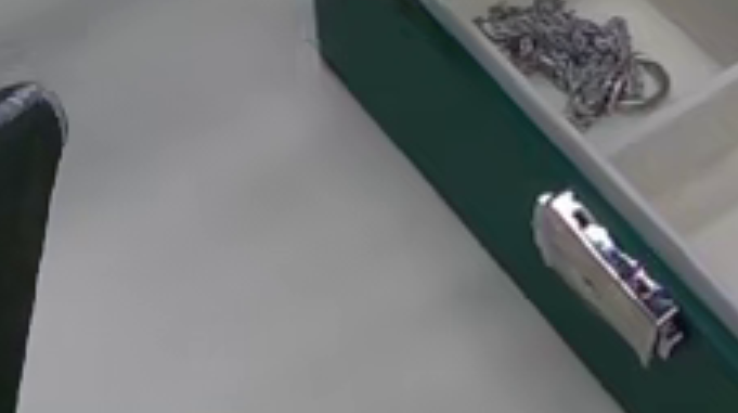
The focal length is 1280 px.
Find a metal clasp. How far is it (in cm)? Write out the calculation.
Position in the image: (577, 248)
Edges: (536, 204), (674, 346)
Apparent size = √((674 − 536)² + (346 − 204)²) = 198 px
Real size ≈ 3.6 cm
Depth = focal length × real size ÷ apparent size = 1280 × 3.6 ÷ 198 = 23.3 cm
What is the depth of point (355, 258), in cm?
29.9
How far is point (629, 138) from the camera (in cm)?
28.0
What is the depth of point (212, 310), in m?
0.291
